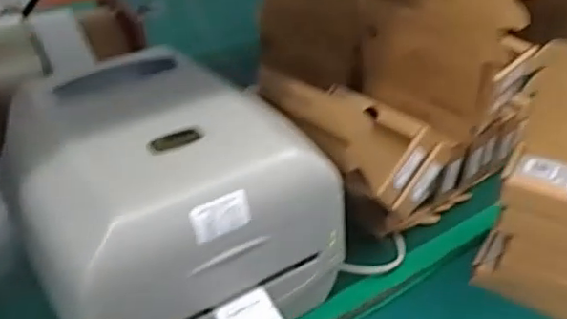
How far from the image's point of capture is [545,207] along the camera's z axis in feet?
1.618

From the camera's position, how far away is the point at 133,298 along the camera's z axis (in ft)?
1.313

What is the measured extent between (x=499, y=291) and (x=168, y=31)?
455mm

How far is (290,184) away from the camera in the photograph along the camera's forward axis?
439 millimetres

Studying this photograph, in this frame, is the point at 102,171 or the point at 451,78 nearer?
the point at 102,171

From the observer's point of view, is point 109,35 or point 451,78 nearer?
point 451,78

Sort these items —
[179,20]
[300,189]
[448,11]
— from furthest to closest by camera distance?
[179,20] → [448,11] → [300,189]

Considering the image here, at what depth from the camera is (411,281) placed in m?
0.584

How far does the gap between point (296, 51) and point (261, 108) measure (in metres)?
0.210

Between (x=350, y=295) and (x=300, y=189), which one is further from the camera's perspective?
(x=350, y=295)

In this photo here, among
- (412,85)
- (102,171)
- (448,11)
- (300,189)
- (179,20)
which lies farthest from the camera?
(179,20)

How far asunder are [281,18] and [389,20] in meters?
0.157

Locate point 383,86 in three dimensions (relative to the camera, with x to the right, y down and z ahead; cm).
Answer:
(10.2, -7.4, 61.8)

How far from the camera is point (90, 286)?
1.229 ft

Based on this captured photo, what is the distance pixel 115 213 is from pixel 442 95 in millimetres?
327

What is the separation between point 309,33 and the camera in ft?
2.176

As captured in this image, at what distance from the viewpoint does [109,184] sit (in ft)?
1.329

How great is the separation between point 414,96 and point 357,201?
0.121 meters

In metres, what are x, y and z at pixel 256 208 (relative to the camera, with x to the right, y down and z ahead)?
(-0.019, 0.035, 0.429)

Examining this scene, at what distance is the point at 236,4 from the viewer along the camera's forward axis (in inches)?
31.68

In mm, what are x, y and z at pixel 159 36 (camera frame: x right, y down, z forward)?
(-136, -135, 692)

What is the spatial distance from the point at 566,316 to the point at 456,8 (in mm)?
302

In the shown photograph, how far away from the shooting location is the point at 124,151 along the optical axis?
16.77 inches
